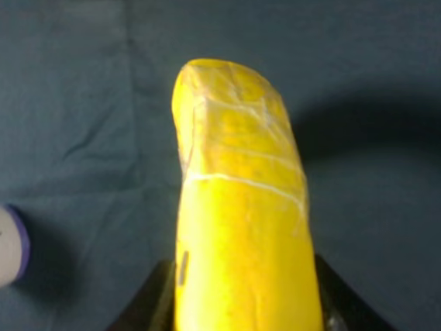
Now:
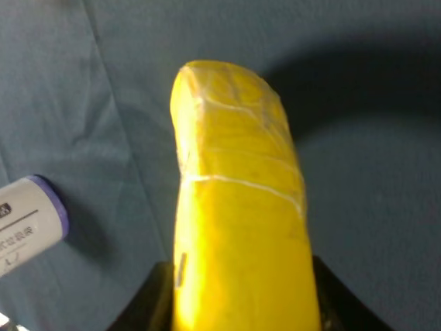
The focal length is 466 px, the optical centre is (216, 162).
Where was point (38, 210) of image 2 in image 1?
[1, 233]
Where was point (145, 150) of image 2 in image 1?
[152, 154]
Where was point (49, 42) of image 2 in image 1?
[68, 55]
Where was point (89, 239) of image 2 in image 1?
[51, 277]
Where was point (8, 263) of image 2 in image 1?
out of view
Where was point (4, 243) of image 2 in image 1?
out of view
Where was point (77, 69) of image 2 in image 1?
[93, 78]
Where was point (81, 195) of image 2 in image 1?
[57, 219]
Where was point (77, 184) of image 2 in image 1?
[55, 205]
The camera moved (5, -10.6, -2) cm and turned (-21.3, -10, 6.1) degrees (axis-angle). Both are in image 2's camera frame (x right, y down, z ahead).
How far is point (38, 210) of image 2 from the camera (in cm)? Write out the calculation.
Match in image 1: (1, 233)
Lens distortion: small
Corrected for the turn = (1, 233) rotated by (21.3, 10, -6.1) degrees = (92, 76)
Shift in y = 76 - 210 = -134 px
Pixels from centre = 76 - 162 = -86 px
Depth = (focal length × move down - pixels from centre × move ahead) / shift = (466 × (-10.6) - (-86) × (-2)) / (-134) = (-4939.6 - 172) / (-134) = -5111.6 / (-134) = 38.1 cm
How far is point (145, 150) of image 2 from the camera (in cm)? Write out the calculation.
Match in image 1: (152, 154)
Lens distortion: small
Corrected for the turn = (152, 154) rotated by (21.3, 10, -6.1) degrees = (222, -25)
Shift in y = -25 - 150 = -175 px
Pixels from centre = -25 - 162 = -187 px
Depth = (focal length × move down - pixels from centre × move ahead) / shift = (466 × (-10.6) - (-187) × (-2)) / (-175) = (-4939.6 - 374) / (-175) = -5313.6 / (-175) = 30.4 cm
